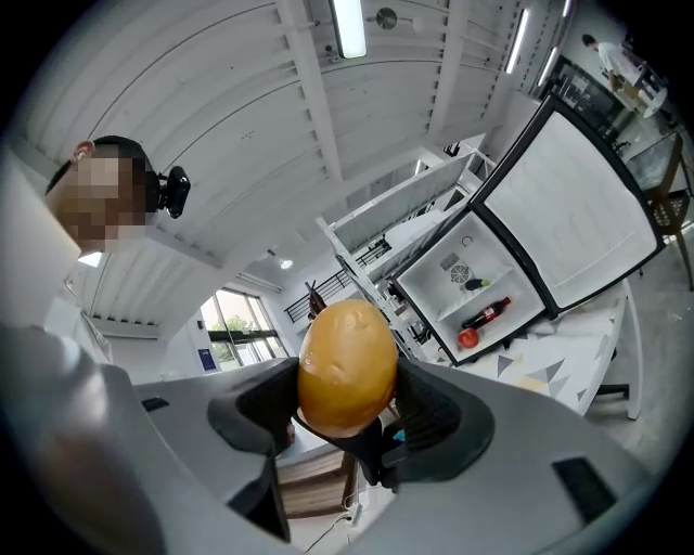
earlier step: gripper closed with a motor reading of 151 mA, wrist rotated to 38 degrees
Estimate the real-world distance between the potato at (345, 348) and the fridge at (468, 285). Give it in m. Digits only. 0.706
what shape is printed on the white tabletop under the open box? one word triangles
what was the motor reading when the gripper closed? 151 mA
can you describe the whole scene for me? a gripper is holding up a shiny yellow-brown, potato-like object in a bright white room with a ribbed ceiling. behind it, a small fridge stands open with a few items inside, including a dark bottle and something round and red. a person wearing a head-mounted device is on the left, and someone else is in the far top right corner.
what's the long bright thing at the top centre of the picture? a ceiling light
